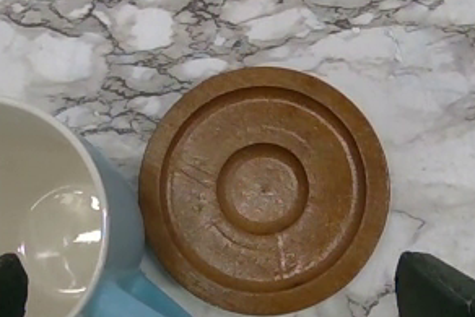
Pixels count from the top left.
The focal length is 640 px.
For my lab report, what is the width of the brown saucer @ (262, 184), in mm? 109
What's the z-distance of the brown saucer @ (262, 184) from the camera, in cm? 28.3
